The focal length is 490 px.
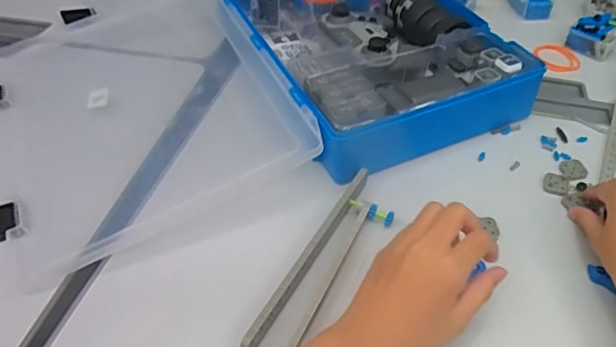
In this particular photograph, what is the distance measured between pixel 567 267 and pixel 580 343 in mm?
70

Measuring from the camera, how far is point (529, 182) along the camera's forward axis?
0.473m

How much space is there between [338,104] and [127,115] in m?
0.240

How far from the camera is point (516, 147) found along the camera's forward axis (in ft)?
1.671

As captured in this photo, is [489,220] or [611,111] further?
[611,111]

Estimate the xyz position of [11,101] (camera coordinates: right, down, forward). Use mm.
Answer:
(-302, -73, 581)

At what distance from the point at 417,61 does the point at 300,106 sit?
16.8 cm

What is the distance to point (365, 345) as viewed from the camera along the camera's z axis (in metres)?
0.301

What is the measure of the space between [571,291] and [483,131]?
20.9 cm

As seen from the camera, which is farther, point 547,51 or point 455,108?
point 547,51

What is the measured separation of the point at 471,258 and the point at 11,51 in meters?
0.581

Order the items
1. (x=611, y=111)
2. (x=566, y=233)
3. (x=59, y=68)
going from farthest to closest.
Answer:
(x=59, y=68) > (x=611, y=111) > (x=566, y=233)

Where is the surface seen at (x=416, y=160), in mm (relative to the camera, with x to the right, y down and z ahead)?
(115, -14, 501)

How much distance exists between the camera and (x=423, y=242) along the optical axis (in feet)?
1.025

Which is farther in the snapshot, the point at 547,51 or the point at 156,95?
the point at 547,51

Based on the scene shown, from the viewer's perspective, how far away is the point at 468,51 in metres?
0.535

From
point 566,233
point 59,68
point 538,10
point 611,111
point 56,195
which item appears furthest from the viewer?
point 538,10

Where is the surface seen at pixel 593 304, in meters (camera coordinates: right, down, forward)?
(0.239, 0.110, 0.372)

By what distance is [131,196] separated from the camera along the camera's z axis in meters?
0.483

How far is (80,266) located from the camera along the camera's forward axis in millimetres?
421

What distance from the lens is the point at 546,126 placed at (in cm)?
53.1

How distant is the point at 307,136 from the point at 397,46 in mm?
196

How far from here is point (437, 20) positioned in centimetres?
59.0
